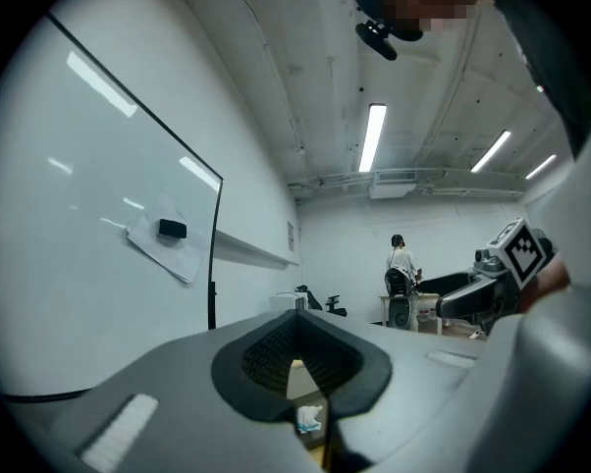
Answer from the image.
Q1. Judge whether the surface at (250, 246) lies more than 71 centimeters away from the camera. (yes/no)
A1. Yes.

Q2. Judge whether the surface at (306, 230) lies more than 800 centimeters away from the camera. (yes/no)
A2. No.

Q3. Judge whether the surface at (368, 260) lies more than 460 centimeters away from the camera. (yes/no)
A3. No.

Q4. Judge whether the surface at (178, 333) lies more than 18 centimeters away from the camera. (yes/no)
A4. Yes.

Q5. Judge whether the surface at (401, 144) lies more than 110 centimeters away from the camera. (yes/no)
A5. Yes.

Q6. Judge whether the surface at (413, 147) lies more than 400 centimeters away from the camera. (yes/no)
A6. No.

